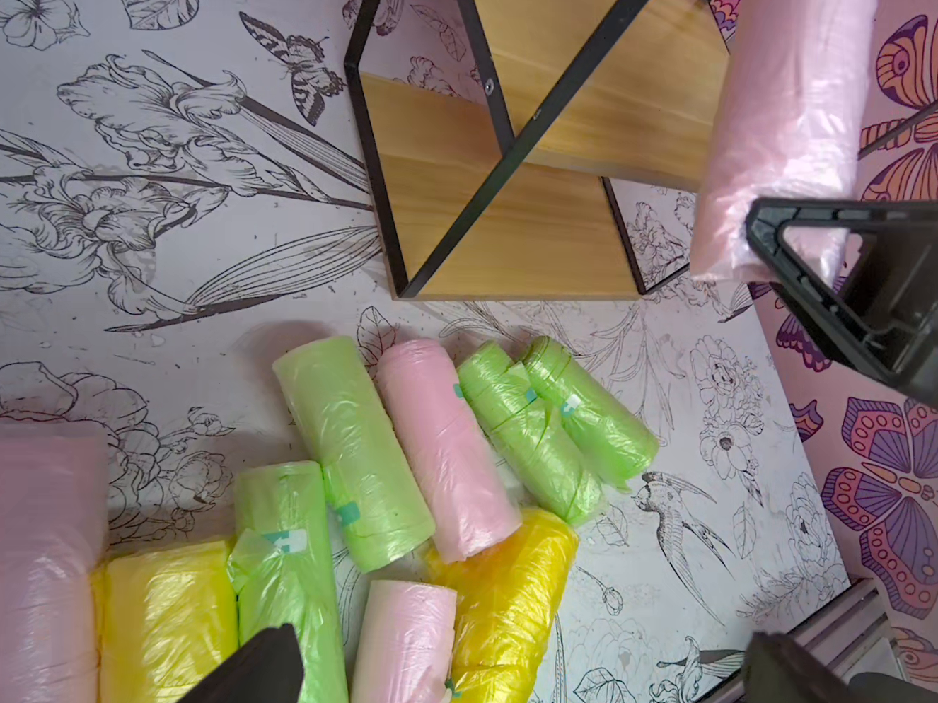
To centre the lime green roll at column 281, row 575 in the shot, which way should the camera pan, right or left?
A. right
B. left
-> B. left
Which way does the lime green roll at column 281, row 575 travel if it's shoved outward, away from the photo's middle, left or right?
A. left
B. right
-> A. left
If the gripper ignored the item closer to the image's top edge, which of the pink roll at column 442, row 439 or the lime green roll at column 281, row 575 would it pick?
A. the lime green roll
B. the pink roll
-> A. the lime green roll
